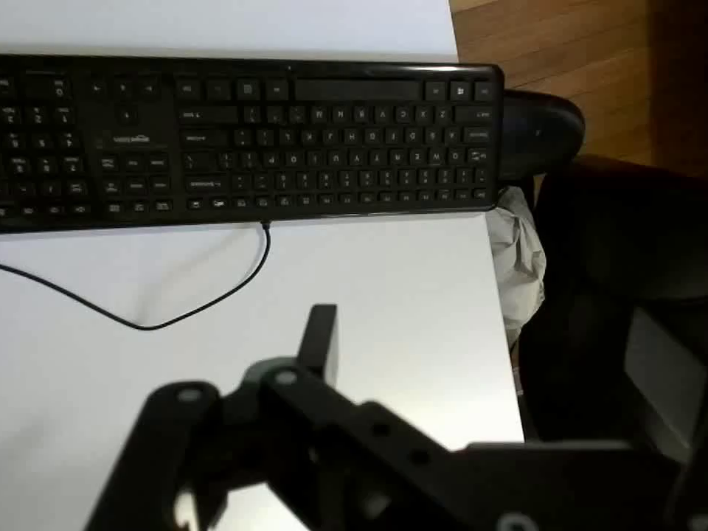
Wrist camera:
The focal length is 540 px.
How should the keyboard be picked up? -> Grip it gently by its edges, avoiding the keys and keeping its cord from snagging.
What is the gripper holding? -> Nothing.
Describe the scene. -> A black keyboard lies upside down from this view on a white table, with a thin black cord running from it. A black gripper reaches in from the bottom of the view. Beyond the table's right edge are a wooden floor, a pale crinkled item and some dark objects.
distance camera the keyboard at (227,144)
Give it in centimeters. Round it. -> Roughly 47 cm
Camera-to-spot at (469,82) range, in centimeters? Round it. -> Roughly 49 cm
